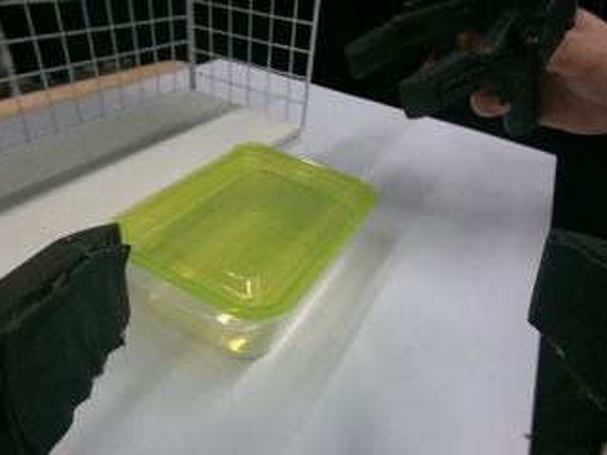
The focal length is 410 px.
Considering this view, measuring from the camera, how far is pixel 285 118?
1.490 ft

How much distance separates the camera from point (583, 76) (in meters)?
0.264

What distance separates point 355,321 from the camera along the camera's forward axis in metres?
0.249

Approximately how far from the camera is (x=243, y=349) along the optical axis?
221mm

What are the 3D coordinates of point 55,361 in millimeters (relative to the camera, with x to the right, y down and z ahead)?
(-40, 22, 65)

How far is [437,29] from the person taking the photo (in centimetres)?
28.6

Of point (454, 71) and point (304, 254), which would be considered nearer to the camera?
point (454, 71)

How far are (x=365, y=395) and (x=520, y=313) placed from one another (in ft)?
0.429

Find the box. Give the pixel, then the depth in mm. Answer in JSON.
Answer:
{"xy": [249, 228], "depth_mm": 306}

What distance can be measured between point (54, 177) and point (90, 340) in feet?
0.932

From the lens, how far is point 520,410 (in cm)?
21.3

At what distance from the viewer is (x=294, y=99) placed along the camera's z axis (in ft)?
1.727

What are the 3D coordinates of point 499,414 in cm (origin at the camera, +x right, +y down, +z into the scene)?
(9.9, 9.4, 21.0)

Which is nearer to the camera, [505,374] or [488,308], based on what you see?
[505,374]

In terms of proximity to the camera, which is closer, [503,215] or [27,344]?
[27,344]

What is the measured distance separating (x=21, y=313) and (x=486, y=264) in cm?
30.9

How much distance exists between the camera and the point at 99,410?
0.604 feet

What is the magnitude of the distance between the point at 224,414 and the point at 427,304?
0.477 ft
